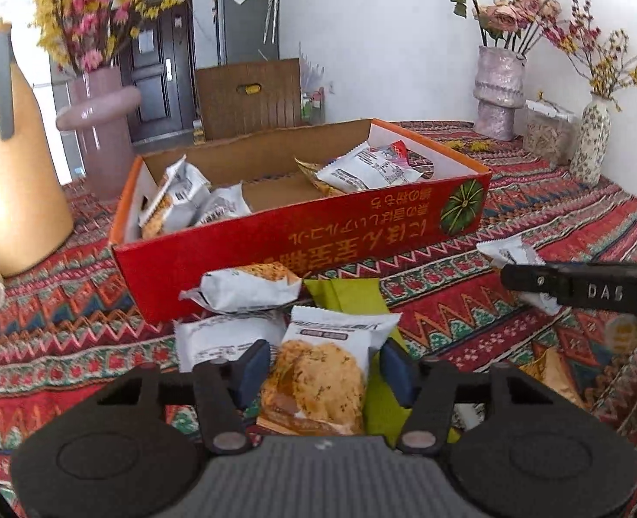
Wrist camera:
What distance is there between the green packet at [351, 290] and the red box at [286, 242] (centimetres)? Leave out the unit.
=> 5.3
Please report the distance between the lens and the red box at [286, 242]. Report lengths in centimetres. Leave out the unit.
=> 21.4
Give me the depth of the worktop at [480, 325]. Report lengths in centimetres. Leave out the unit.
=> 20.4
What is the depth value of the cracker packet at [325, 368] (centimetres)? Leave out the unit.
=> 11.9
How far are the spot at pixel [398, 205] and the worktop at [480, 325] from each other (centimetres)? Leave out the unit.
=> 10.8
Tell me the distance from the viewpoint to the green packet at [351, 290]. Report lengths in centimetres. Leave out the unit.
=> 20.6
